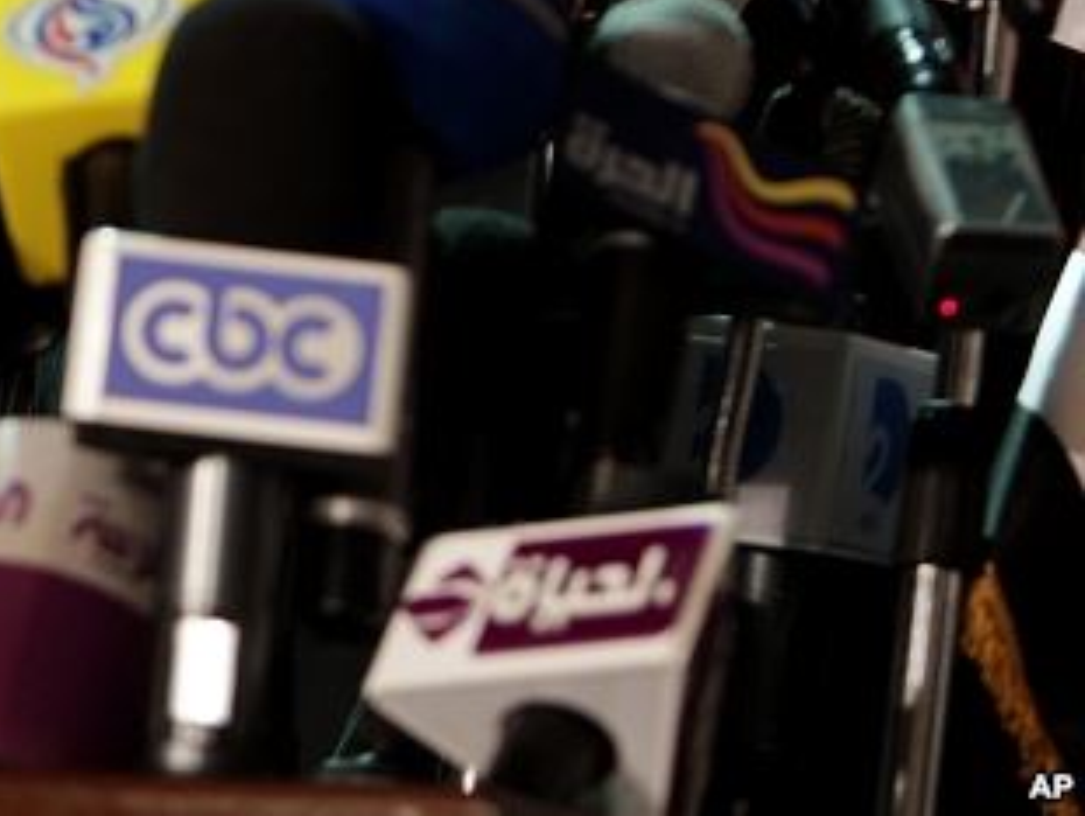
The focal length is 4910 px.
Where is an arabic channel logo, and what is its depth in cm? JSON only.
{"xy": [565, 590], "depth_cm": 110.7}
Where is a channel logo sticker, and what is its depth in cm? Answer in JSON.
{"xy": [236, 344], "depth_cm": 110.7}
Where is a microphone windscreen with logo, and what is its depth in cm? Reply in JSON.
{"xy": [15, 604], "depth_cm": 115.9}
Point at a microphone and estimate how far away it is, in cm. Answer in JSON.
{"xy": [246, 337], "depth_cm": 110.5}
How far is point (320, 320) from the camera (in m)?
1.104
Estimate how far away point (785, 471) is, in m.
1.414
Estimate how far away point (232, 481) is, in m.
1.125
